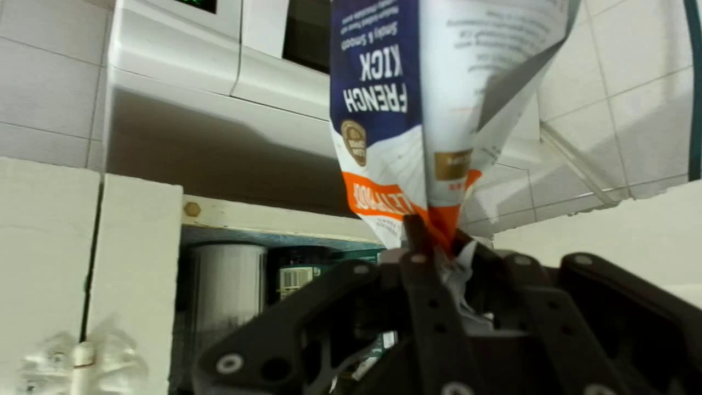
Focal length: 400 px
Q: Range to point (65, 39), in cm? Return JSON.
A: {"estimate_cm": 54}
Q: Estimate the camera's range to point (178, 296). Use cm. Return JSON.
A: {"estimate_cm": 35}
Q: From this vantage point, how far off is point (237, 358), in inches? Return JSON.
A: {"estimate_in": 3}
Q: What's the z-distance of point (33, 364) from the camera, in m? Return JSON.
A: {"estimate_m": 0.20}
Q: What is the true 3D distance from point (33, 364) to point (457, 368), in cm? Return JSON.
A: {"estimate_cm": 23}
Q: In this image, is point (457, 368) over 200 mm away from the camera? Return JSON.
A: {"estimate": false}
